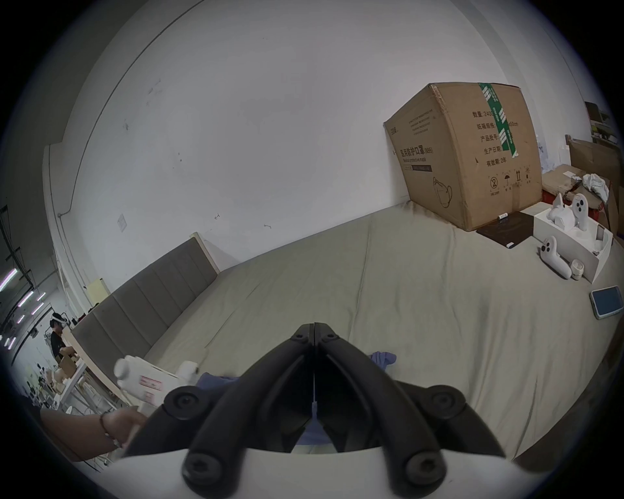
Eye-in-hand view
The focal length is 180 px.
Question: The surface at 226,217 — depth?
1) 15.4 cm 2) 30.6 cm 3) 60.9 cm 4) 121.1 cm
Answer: 4

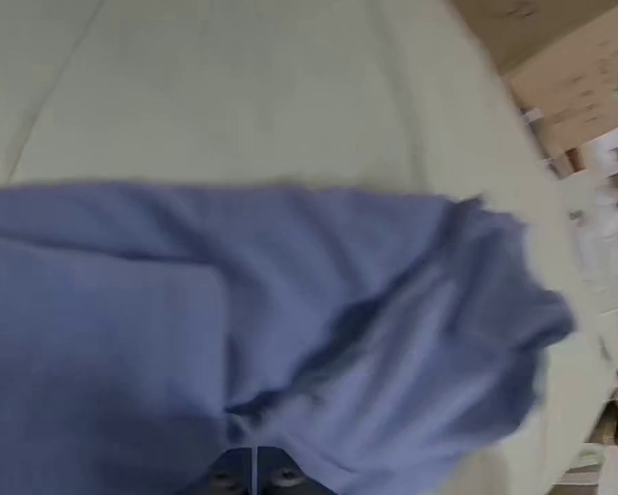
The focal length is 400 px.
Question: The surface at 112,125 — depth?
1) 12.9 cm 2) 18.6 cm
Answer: 1

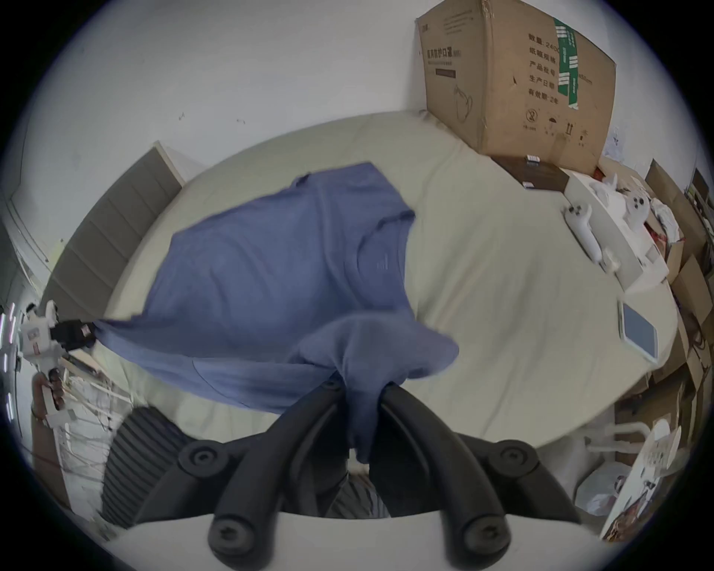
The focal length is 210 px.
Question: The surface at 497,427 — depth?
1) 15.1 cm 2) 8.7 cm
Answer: 1

